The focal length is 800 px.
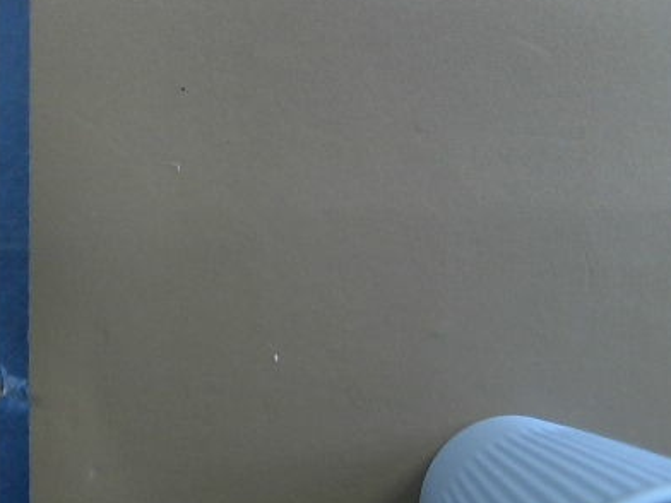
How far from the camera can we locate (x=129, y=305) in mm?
232

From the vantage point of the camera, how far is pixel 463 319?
0.243 metres

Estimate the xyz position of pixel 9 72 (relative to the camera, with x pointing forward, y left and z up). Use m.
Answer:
(0.228, 0.094, 0.052)

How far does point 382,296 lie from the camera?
9.47 inches

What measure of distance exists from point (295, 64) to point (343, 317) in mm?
77

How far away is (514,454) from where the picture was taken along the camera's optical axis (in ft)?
0.643

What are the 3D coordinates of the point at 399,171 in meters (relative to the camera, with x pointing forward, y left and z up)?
(0.241, -0.019, 0.024)

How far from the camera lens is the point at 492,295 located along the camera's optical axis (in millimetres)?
244

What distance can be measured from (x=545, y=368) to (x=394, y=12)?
0.386 ft

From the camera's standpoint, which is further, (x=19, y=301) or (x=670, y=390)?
(x=670, y=390)

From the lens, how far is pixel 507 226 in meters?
0.245

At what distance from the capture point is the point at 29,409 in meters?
0.229

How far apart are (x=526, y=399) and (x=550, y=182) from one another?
6.7 cm

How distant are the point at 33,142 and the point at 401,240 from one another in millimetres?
112

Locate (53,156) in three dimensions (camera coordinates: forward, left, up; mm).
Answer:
(229, 82, 28)

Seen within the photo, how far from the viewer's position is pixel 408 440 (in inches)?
9.52

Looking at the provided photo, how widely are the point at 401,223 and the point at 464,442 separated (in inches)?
2.62

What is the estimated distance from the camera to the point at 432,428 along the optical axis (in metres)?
0.243

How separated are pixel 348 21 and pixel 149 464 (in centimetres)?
14.4
